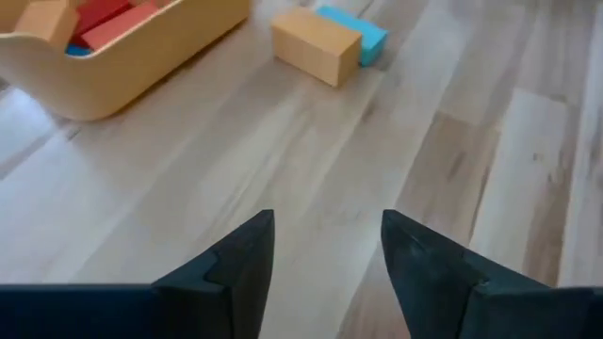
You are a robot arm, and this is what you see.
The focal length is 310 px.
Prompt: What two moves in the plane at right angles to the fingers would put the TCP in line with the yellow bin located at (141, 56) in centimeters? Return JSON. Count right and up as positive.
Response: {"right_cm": -11.6, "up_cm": 5.9}

